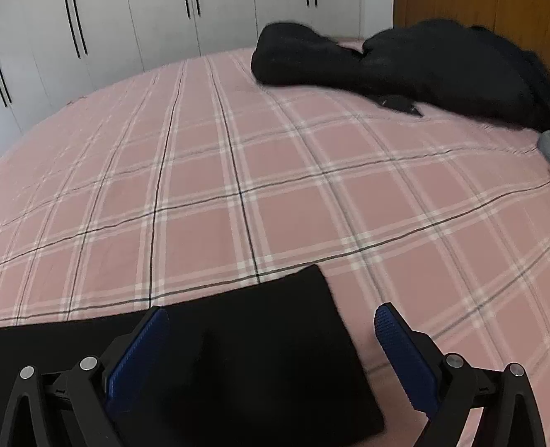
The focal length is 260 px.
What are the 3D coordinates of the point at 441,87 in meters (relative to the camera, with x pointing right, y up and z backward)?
(0.284, 0.238, -0.327)

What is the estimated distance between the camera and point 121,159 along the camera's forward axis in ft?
0.923

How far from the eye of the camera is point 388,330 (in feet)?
0.353

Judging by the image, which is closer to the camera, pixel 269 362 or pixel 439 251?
pixel 269 362

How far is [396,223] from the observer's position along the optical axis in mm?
188

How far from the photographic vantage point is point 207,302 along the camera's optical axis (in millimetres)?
151

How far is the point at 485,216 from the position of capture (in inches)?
7.50

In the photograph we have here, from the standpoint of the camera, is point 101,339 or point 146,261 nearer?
point 101,339

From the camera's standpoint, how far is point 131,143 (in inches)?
12.23

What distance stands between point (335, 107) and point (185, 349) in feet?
1.102

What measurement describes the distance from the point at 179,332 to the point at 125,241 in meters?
0.099

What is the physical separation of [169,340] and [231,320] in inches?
1.61

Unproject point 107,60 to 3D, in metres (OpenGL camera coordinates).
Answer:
(-0.985, 0.988, -1.055)

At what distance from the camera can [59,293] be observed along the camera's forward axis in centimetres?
15.4

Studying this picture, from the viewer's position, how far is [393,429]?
0.094m

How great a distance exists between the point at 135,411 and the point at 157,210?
0.162m

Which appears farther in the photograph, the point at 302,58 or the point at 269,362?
the point at 302,58
